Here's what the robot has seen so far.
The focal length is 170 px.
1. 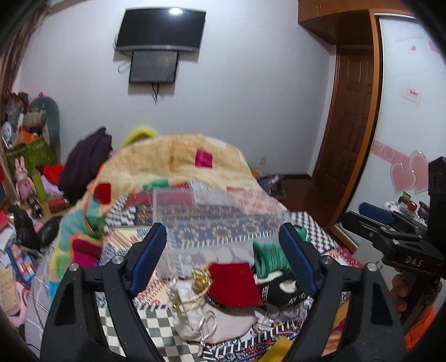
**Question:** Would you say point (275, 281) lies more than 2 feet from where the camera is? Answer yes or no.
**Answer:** No

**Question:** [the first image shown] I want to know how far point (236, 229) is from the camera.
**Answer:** 1.2 feet

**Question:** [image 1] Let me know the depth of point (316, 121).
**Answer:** 6.4 feet

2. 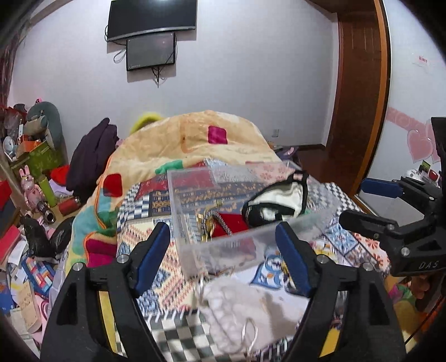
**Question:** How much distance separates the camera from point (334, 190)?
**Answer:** 1.3 feet

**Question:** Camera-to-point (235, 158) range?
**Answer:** 2.0 feet

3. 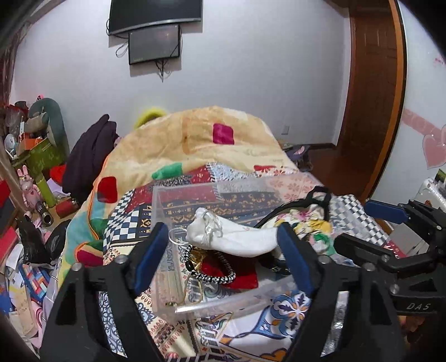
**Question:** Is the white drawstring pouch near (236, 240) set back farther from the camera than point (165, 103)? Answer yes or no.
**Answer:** No

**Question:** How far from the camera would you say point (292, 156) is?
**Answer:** 4.4 feet

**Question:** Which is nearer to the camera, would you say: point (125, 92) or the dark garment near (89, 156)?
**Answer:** The dark garment near (89, 156)

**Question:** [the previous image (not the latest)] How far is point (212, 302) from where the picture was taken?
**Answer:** 0.4 feet

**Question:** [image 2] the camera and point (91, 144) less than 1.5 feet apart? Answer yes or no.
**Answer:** No

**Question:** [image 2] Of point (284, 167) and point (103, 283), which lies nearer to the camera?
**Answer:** Point (103, 283)

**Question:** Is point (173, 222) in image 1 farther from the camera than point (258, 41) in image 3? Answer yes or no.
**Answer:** No

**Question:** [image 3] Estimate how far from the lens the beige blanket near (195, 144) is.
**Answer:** 2.0 feet

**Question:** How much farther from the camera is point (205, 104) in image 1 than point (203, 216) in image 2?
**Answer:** 4.0 feet

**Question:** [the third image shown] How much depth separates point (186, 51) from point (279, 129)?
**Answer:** 2.1 feet

